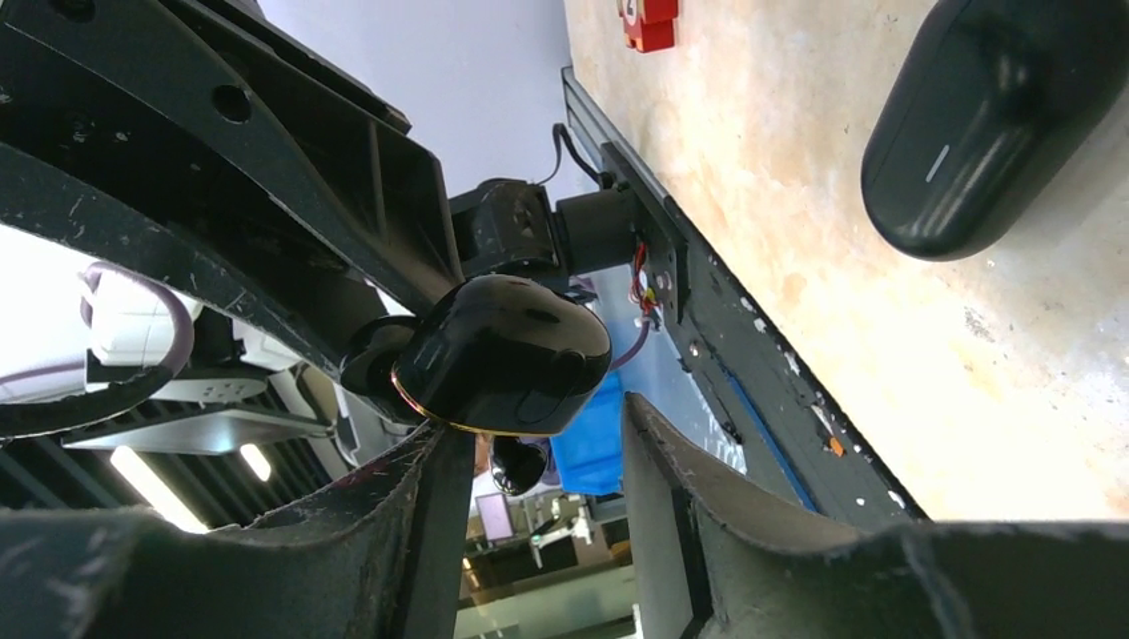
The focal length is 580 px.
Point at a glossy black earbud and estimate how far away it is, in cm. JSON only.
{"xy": [499, 369], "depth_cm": 11.5}
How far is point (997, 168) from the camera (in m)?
0.111
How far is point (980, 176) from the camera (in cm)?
11.3
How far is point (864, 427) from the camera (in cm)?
22.1
